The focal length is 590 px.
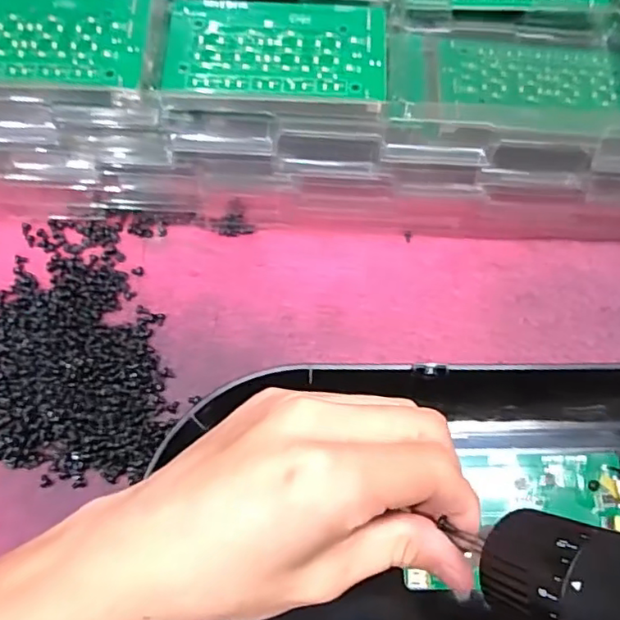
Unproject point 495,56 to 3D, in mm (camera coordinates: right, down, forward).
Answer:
(98, -132, 317)

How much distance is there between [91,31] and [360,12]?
0.432ft

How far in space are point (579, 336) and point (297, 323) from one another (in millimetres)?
152

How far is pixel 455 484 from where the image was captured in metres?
0.191

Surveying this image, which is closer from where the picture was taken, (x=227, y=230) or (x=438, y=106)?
(x=438, y=106)

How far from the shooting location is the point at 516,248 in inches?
13.07

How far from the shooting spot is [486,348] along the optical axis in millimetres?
309

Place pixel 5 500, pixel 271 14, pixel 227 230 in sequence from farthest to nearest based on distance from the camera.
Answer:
pixel 227 230 > pixel 271 14 > pixel 5 500

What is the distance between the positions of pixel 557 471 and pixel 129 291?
23.7cm

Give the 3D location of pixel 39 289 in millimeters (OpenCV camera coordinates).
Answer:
(-142, -10, 315)

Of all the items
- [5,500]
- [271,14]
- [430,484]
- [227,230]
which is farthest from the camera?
[227,230]

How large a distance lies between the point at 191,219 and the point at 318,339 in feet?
0.329

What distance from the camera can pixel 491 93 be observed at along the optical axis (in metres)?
0.304

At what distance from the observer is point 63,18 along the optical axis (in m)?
0.297

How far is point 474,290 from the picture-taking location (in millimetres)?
323

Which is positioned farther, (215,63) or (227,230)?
(227,230)

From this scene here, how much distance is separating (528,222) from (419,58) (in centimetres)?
10.6

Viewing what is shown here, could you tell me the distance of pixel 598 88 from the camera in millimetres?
308

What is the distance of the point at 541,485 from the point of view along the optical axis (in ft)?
0.899

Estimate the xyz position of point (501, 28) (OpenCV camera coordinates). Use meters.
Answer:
(0.102, -0.148, 0.321)

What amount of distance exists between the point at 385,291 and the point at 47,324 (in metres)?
0.177

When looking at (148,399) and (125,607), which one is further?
(148,399)

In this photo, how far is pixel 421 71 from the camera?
0.305m
